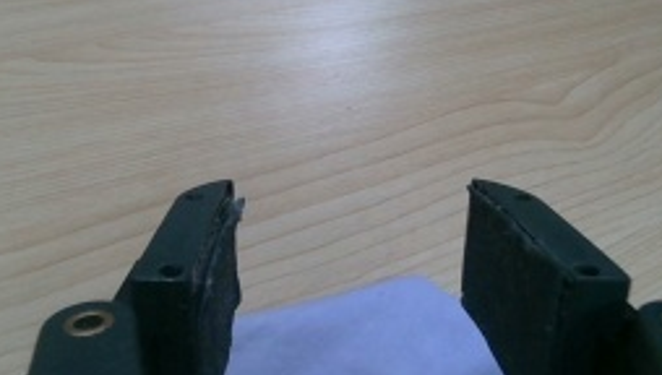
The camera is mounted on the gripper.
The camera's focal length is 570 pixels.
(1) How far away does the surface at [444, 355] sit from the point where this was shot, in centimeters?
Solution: Around 18.0 cm.
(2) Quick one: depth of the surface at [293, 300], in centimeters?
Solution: Around 19.0 cm.
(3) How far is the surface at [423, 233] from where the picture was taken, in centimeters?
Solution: Around 21.7 cm.
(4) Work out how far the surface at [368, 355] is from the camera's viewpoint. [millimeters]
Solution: Around 176 mm.
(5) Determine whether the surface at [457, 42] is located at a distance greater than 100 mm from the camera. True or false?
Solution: True.
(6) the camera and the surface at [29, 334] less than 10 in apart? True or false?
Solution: True.
